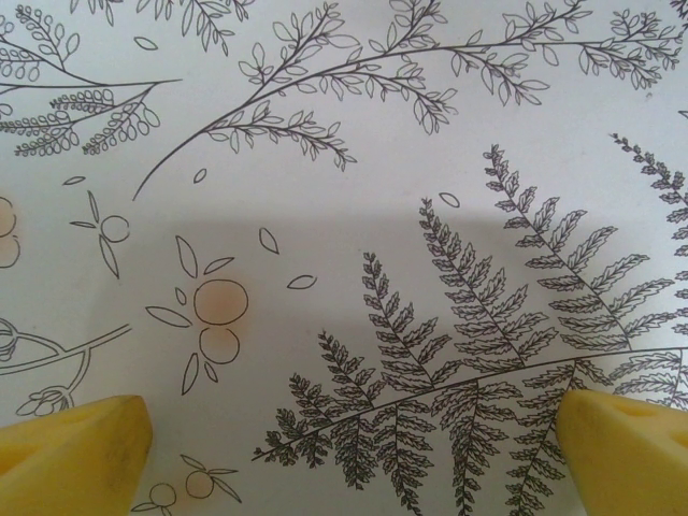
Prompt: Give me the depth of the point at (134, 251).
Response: Approx. 98 mm

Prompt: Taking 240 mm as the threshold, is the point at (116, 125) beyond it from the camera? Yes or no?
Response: No

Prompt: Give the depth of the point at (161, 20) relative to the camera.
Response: Approx. 98 mm

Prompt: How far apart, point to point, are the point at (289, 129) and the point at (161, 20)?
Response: Approx. 40 mm

